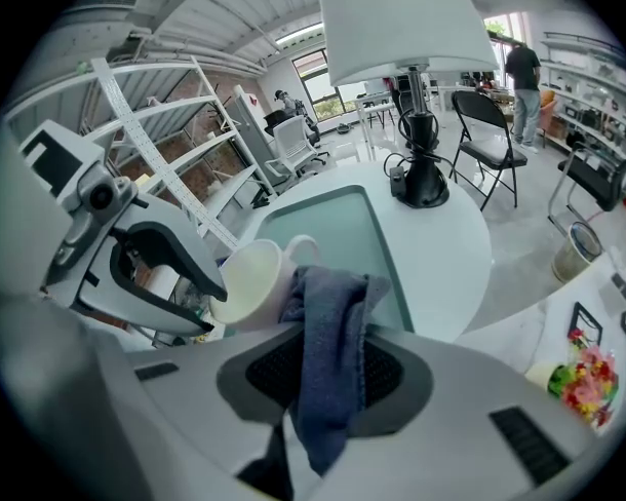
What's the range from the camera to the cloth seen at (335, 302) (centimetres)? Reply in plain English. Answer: Roughly 8.5 cm from the viewpoint.
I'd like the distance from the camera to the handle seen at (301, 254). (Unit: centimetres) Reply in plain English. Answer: It's roughly 25.0 cm from the lens.
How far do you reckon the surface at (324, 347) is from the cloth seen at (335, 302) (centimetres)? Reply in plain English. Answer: It comes to 2.5 cm.
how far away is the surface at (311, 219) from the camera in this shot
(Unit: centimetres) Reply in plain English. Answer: 30.5 cm.
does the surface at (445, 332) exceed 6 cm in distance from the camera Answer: yes
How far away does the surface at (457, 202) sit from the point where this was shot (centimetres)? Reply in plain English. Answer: Around 18.4 cm.
